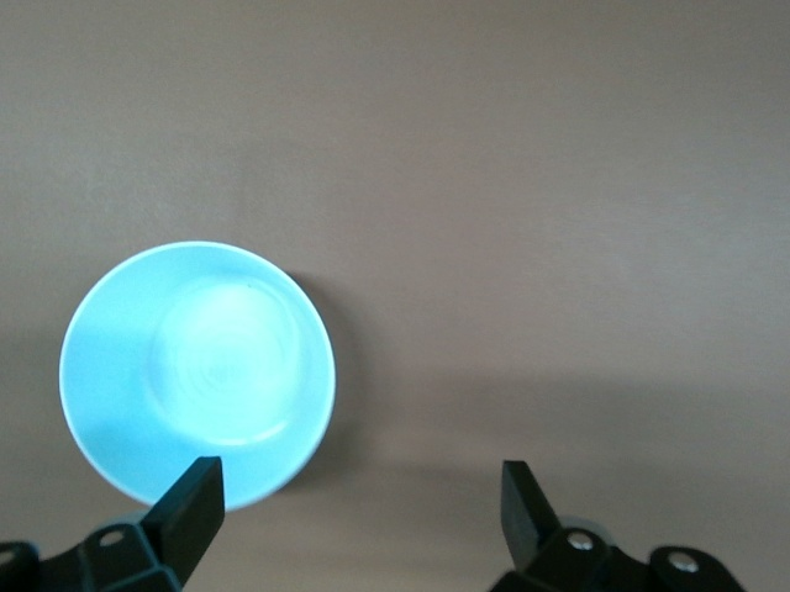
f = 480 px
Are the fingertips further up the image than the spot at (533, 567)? Yes.
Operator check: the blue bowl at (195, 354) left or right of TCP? Left.
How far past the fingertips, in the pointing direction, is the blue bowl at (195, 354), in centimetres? 8.6 cm.
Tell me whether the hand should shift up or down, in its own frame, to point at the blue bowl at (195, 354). Up.
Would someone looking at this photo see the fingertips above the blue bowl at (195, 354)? No.
